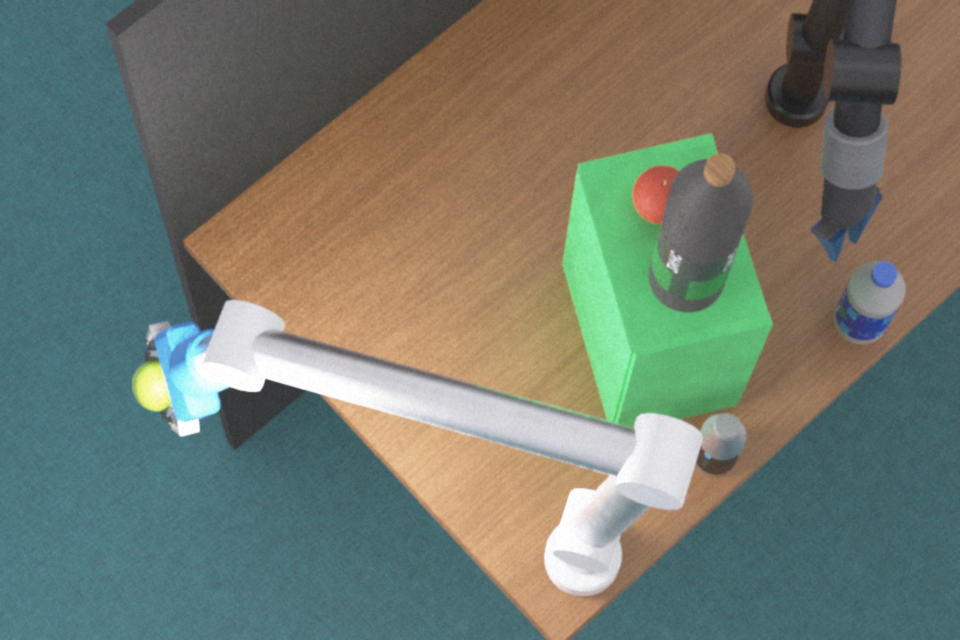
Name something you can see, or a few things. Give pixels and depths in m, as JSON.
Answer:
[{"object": "bottle", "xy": [700, 233], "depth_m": 2.314}]

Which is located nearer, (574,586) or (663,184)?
(663,184)

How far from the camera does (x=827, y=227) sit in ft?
7.983

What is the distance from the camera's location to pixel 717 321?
8.300 feet

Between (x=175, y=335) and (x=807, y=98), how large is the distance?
0.911 metres

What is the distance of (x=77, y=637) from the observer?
363.0 cm

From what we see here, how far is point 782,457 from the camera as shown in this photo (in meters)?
3.762

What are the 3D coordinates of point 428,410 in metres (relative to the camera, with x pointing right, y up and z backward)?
(-0.054, -0.095, -2.338)

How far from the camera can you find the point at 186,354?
2.479 metres

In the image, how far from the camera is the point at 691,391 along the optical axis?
2.702 metres

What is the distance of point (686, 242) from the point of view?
234.9cm

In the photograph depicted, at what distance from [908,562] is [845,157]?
1507 mm

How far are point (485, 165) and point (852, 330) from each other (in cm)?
52.3

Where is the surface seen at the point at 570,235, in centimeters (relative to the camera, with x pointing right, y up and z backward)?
(11.2, 10.5, -275.4)

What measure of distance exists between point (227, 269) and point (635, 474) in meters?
0.813

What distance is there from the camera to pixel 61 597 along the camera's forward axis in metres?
3.652

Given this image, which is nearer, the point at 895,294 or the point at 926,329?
the point at 895,294

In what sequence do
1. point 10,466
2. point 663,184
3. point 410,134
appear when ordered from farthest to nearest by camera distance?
point 10,466 → point 410,134 → point 663,184
